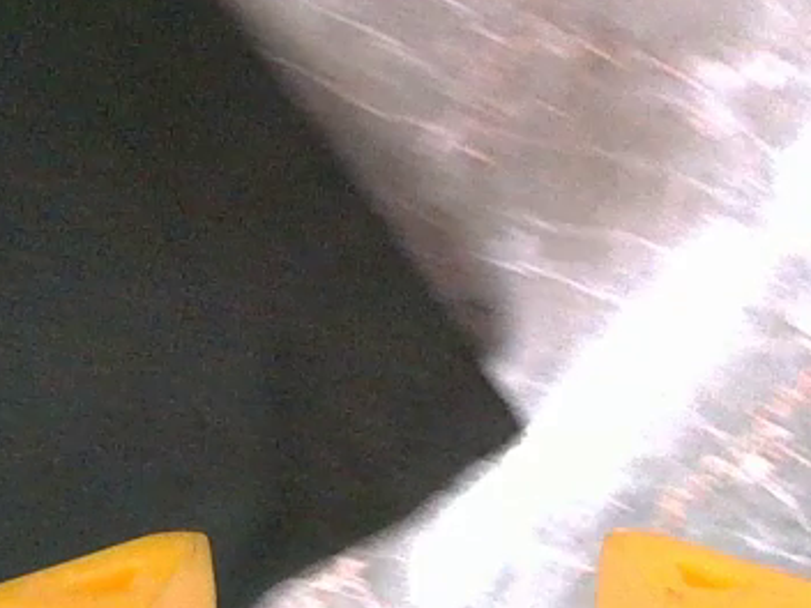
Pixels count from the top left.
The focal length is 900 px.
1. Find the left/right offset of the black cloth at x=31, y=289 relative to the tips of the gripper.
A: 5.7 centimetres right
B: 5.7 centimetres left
B: 5.7 centimetres left
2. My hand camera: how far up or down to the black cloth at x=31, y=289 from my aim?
0.4 centimetres up.
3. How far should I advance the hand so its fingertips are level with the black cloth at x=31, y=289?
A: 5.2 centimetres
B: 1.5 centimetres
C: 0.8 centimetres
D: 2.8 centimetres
A: 5.2 centimetres
